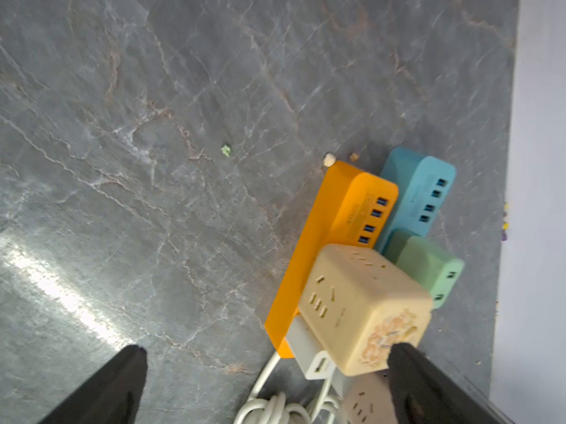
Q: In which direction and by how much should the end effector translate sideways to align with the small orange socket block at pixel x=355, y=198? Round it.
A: Right by 7 centimeters
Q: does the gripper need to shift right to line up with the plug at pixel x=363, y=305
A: Yes
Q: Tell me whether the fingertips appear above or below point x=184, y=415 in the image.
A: Above
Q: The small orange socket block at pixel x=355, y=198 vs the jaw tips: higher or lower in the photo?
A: Higher
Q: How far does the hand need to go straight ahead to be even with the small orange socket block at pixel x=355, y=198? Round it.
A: Roughly 11 centimeters
